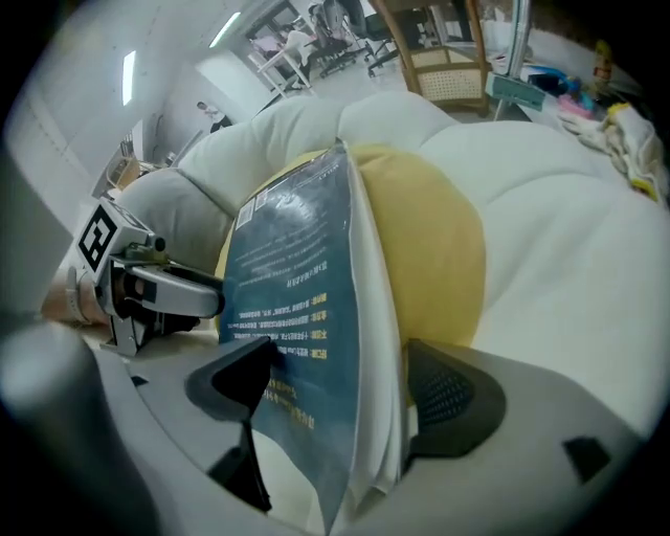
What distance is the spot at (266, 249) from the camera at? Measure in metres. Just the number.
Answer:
0.118
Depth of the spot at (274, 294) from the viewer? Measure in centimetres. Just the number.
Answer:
10.3
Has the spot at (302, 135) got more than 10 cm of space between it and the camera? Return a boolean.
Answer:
True
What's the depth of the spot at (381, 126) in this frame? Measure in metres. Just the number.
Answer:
0.176
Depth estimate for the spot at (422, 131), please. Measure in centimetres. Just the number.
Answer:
15.2
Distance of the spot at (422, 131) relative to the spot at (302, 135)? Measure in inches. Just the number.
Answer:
7.4
